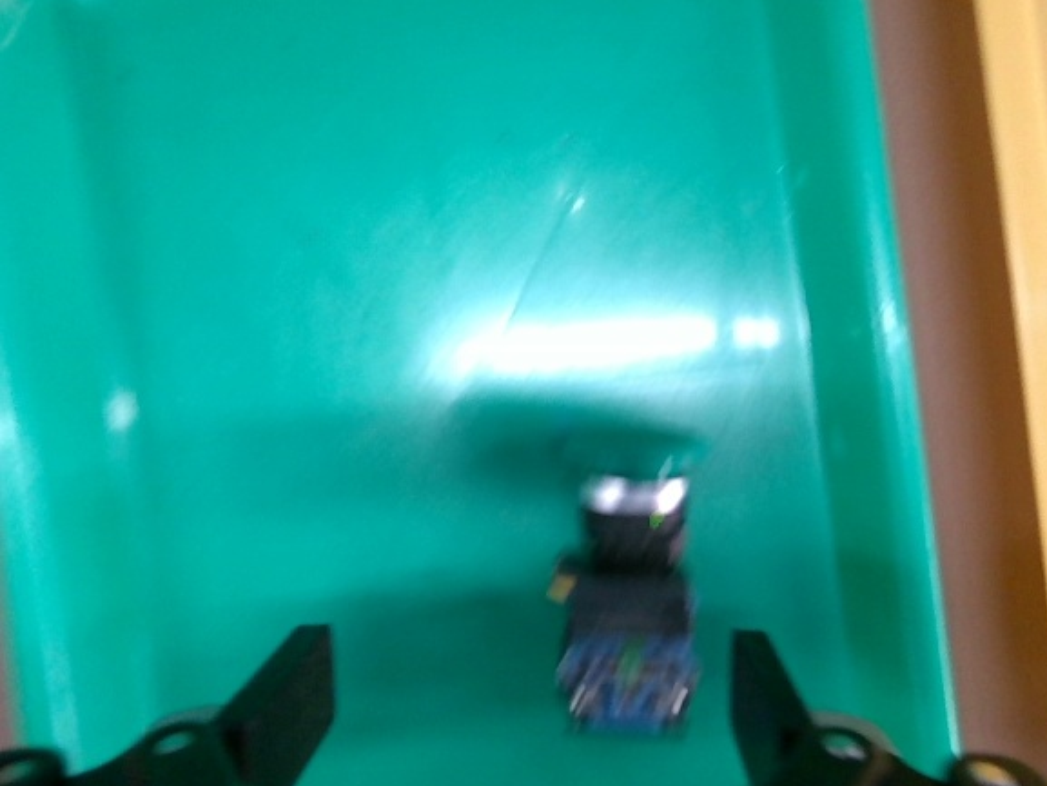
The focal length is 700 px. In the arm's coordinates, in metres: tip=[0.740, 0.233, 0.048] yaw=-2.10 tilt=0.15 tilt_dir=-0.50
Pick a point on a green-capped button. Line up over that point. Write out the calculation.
Green-capped button: at (626, 594)
Spot straight below the gripper: (549, 597)
Offset right in the picture ~ 0.023 m
Offset up in the picture ~ 0.006 m
Picture right, in the arm's axes = (cos(yaw), sin(yaw)) = (cos(-2.10), sin(-2.10)) = (-0.505, -0.863)
Picture up, in the arm's axes = (-sin(yaw), cos(yaw)) = (0.863, -0.505)
Move = offset right * picture right + offset up * picture up = 0.023 * (-0.505, -0.863) + 0.006 * (0.863, -0.505) = (-0.006, -0.023) m
Target = tip + move = (0.740, 0.233) + (-0.006, -0.023) = (0.734, 0.210) m
Length of the move = sqrt((-0.006)**2 + (-0.023)**2) = 0.024 m
Lined up to begin with (within 0.02 m)? 0.024 >= 0.02, so no
